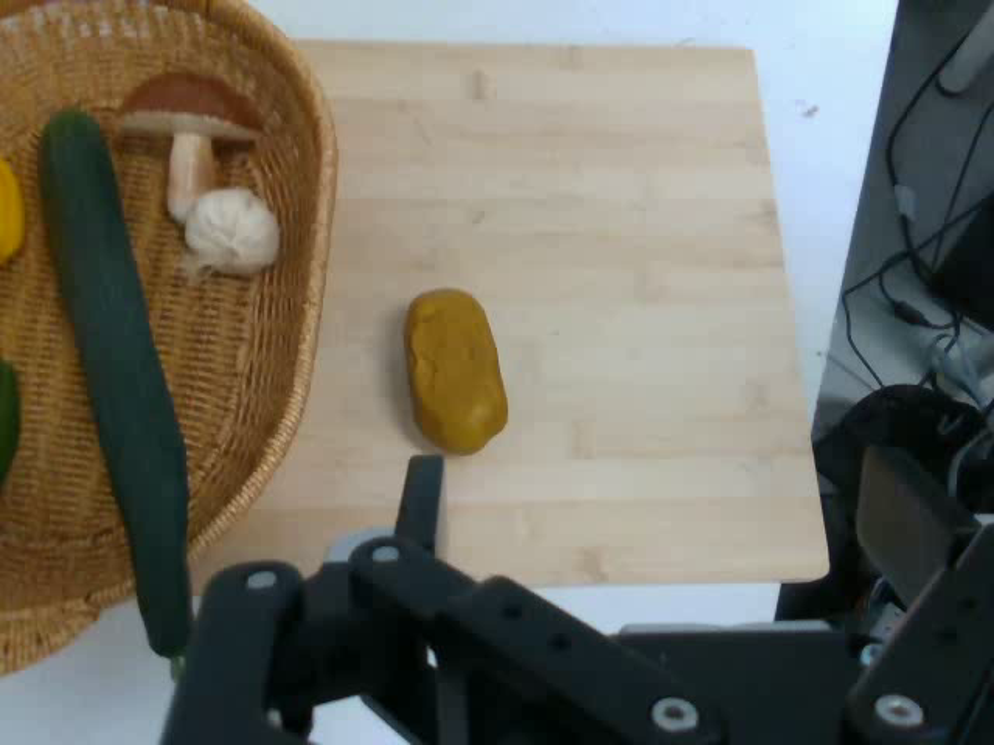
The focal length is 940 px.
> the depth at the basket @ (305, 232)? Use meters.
Estimated at 0.532 m.
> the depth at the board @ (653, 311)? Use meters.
Estimated at 0.569 m.
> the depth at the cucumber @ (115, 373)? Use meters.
Estimated at 0.459 m.
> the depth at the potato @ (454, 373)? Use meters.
Estimated at 0.493 m.
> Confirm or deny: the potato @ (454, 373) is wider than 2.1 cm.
yes
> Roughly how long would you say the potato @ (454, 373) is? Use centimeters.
My estimate is 9.3 cm.
